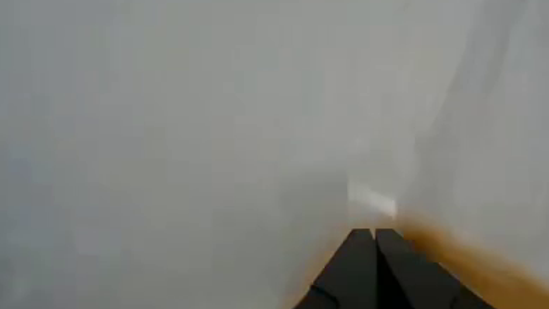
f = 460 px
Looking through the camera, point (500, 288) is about 213 mm away.
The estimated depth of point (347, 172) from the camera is 225 mm.
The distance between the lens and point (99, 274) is 229 mm.
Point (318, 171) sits 226 mm from the camera.
